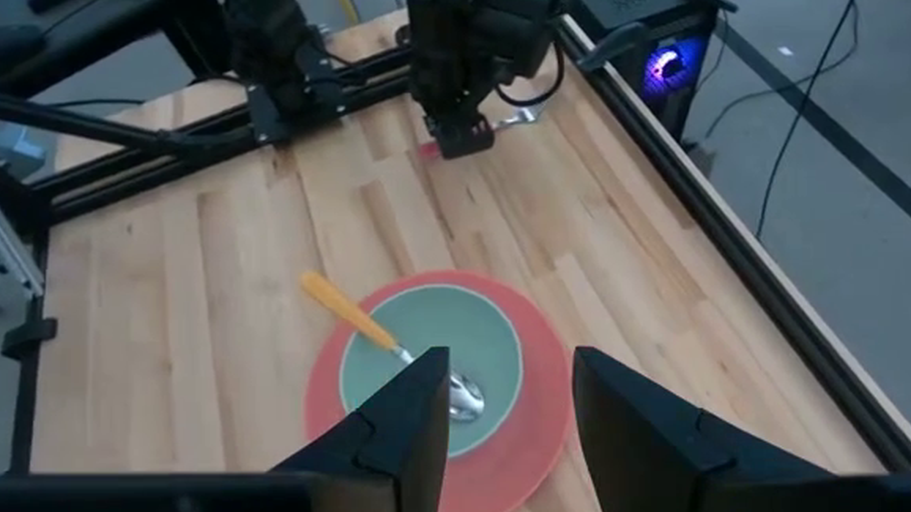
required lateral move for the spoon at (465,393):
Left
remaining stroke from the fingertips to the spoon at (465,393):
290 millimeters
